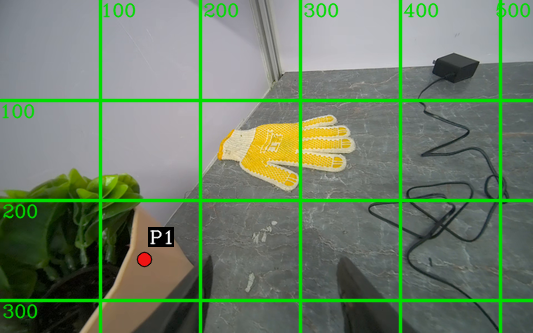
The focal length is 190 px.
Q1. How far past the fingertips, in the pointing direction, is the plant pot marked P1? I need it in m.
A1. 0.032

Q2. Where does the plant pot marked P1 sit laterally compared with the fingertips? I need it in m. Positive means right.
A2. -0.089

